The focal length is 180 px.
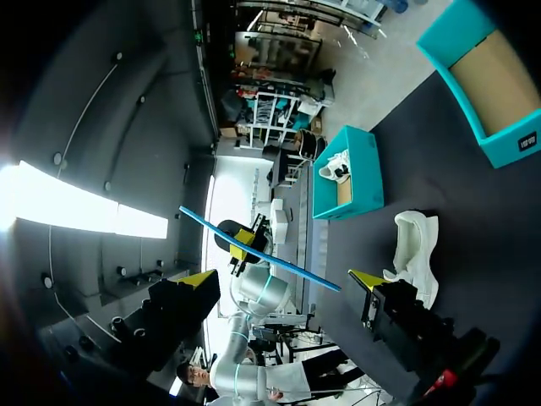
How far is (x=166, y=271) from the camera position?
11.443 ft

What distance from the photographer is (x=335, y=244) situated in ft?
2.950

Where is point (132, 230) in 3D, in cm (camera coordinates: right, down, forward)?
(-156.3, 23.1, 132.5)

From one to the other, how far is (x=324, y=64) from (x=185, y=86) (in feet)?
10.367

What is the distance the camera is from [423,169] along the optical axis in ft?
1.213

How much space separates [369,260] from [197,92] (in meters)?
4.069

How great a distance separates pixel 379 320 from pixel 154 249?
14.178 ft

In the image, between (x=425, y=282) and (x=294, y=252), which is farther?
(x=294, y=252)

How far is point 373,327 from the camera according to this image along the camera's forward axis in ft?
0.214

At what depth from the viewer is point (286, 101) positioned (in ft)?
10.126

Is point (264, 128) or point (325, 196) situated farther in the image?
point (264, 128)

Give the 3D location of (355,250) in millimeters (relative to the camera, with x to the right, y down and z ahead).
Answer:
(304, 181, 698)

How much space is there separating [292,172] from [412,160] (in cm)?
430.2

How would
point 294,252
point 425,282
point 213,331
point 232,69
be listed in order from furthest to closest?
point 213,331 → point 232,69 → point 294,252 → point 425,282

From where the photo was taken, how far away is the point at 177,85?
7.997 feet

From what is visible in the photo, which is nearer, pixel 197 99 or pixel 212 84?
pixel 197 99

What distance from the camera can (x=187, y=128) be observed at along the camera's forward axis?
3919 millimetres

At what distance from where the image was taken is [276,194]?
4.660 m

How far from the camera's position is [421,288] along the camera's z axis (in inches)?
11.11

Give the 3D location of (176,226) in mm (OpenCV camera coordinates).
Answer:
(-3041, 513, 4344)

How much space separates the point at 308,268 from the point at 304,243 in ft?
0.721

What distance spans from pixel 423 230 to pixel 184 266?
5442mm

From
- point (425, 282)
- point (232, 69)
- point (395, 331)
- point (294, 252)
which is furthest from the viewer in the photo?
point (232, 69)
